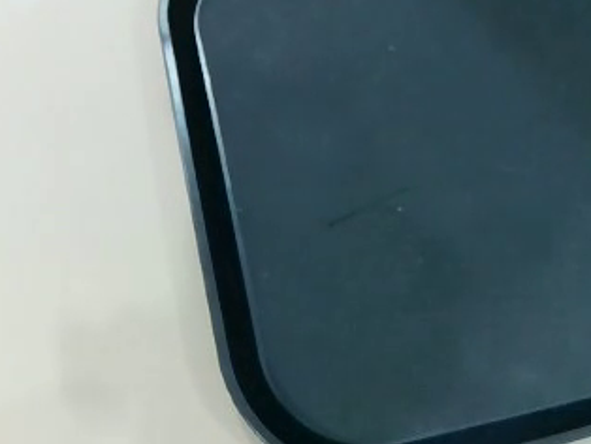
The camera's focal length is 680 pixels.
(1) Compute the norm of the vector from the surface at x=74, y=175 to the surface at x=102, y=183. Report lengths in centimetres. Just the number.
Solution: 1.4
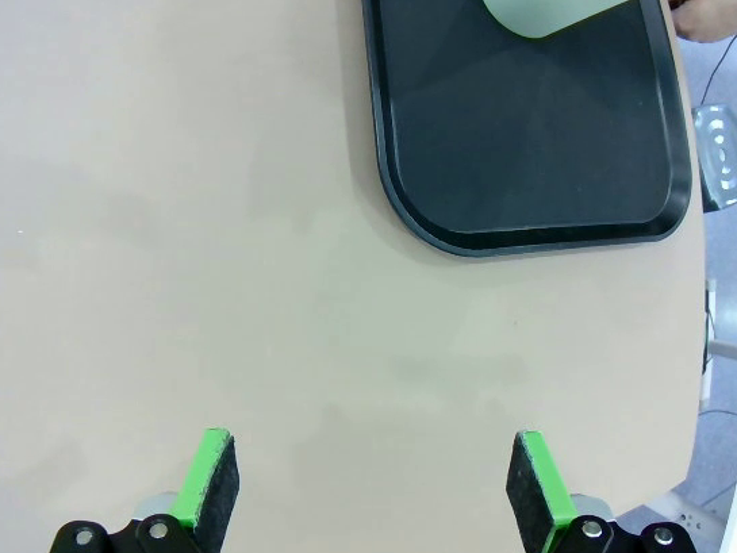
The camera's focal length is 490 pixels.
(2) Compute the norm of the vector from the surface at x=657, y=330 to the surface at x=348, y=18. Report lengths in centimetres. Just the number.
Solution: 33.0
